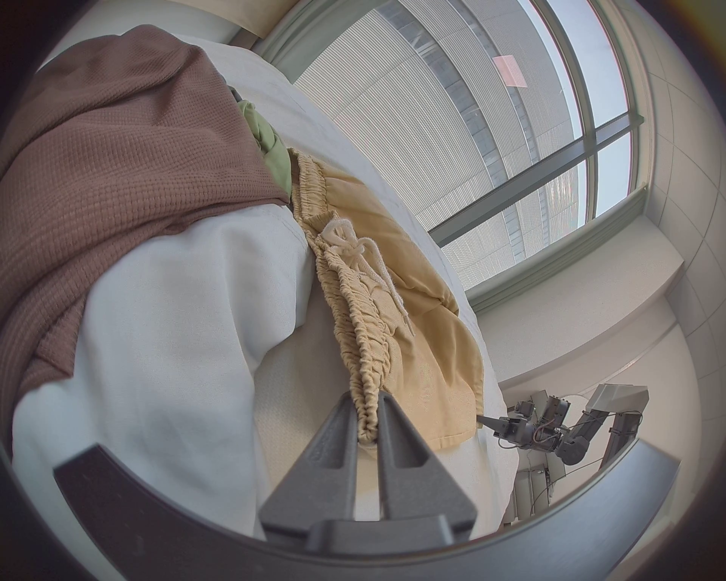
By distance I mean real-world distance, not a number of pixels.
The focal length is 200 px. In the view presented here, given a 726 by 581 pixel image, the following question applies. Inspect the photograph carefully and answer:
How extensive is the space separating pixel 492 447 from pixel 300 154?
2.366 ft

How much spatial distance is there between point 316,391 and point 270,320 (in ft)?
0.188

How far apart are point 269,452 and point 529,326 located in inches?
88.49

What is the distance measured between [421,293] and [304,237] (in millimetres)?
180

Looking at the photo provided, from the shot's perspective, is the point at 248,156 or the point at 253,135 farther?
the point at 253,135

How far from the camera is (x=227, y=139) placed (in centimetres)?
9.2

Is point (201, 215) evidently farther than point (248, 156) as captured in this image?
No

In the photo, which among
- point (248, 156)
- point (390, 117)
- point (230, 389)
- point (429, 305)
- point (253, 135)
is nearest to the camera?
point (230, 389)

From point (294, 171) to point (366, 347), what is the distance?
20.7cm

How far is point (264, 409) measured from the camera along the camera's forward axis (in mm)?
89

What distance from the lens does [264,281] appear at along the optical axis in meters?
0.090

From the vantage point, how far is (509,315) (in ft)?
5.538

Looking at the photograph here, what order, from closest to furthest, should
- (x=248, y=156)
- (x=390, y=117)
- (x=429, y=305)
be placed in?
(x=248, y=156) → (x=429, y=305) → (x=390, y=117)

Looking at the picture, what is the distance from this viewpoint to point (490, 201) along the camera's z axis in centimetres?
114.5

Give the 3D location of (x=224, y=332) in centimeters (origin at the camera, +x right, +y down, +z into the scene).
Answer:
(-5.6, 1.7, 6.9)

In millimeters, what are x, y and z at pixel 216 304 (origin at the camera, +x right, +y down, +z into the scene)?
(-59, 5, 68)

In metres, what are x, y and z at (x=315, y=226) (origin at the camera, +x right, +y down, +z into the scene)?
(-0.042, -0.060, 0.173)

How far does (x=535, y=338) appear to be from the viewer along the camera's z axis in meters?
1.463

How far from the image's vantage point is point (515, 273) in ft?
4.859

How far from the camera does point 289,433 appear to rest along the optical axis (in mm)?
91

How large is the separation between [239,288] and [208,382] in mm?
42

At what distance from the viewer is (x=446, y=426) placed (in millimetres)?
217

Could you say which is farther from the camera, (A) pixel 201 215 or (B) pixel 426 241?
(B) pixel 426 241
